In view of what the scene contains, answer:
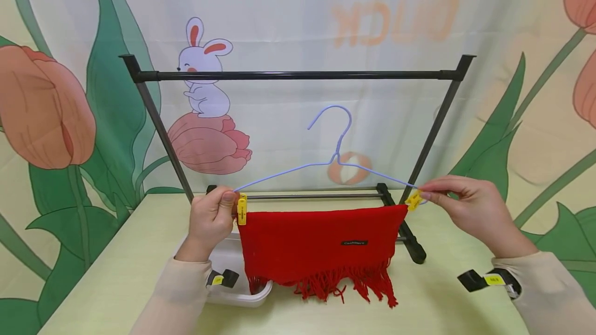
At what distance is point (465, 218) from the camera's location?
0.340m

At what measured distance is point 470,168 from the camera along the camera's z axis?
66.8 centimetres

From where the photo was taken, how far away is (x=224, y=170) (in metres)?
0.769

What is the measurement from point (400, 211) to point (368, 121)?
0.335m

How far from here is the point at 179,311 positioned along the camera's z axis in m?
0.336

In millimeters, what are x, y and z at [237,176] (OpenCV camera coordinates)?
(-199, 32, 787)

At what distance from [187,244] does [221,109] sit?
1.296 feet

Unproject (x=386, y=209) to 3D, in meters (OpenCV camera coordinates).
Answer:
(0.166, 0.087, 0.451)

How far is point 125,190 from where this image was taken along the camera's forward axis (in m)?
0.726

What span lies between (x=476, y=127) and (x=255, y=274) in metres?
0.684

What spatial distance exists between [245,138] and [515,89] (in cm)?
65.4

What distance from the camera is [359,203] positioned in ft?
2.380

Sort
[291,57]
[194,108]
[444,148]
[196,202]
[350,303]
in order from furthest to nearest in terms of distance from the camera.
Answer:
[444,148], [194,108], [291,57], [350,303], [196,202]

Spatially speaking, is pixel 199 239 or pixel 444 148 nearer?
pixel 199 239

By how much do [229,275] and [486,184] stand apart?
422 mm

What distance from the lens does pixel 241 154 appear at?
725 mm

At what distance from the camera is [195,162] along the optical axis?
2.446ft

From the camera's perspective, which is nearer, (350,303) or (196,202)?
(196,202)

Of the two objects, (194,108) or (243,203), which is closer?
(243,203)

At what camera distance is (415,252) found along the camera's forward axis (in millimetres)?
582

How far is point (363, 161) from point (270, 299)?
501 millimetres

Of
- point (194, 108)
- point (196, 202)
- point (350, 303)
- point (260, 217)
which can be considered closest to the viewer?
point (196, 202)

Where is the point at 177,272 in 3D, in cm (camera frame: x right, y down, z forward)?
(-17.2, 16.5, 34.4)
